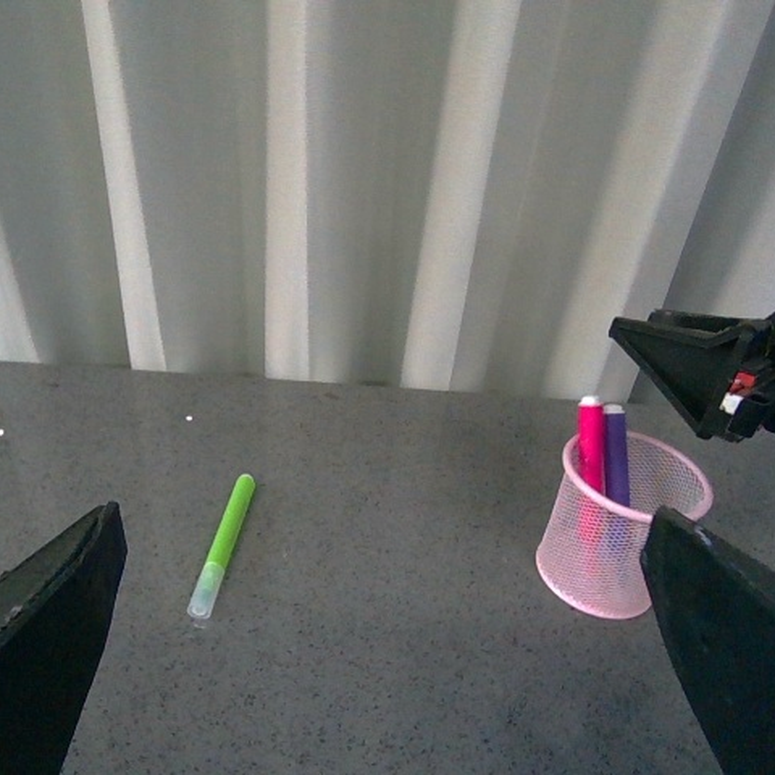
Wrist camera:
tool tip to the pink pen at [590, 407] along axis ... 11.1 in.
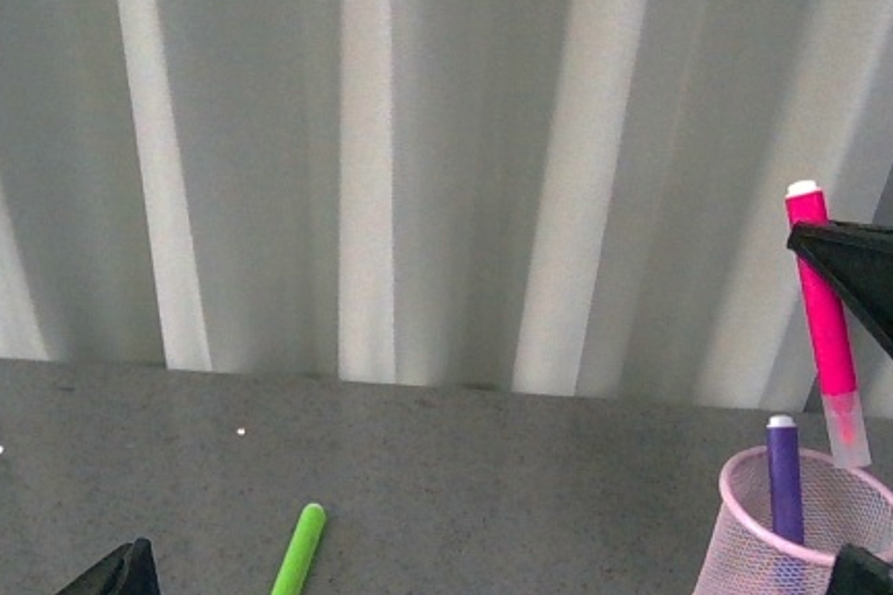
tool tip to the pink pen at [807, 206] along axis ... 10.1 in.
